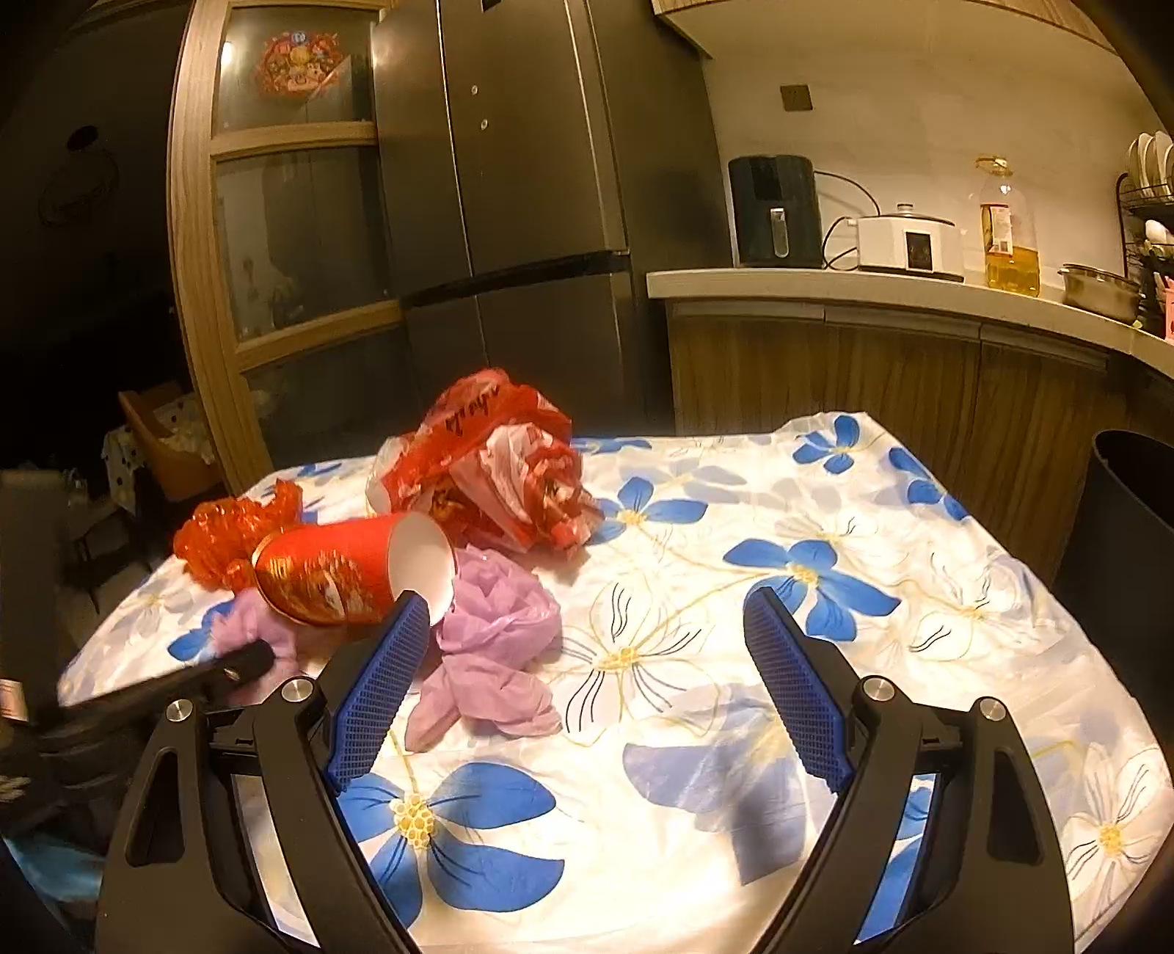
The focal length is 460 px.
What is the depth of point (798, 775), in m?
0.12
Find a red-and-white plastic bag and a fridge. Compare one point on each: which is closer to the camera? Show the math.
Red-and-white plastic bag: at (491, 465), depth ≈ 24.3 cm
Fridge: at (548, 147), depth ≈ 68.5 cm
Comparison: 24.3 < 68.5
Answer: red-and-white plastic bag
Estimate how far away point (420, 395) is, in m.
1.28
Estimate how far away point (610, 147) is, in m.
0.68
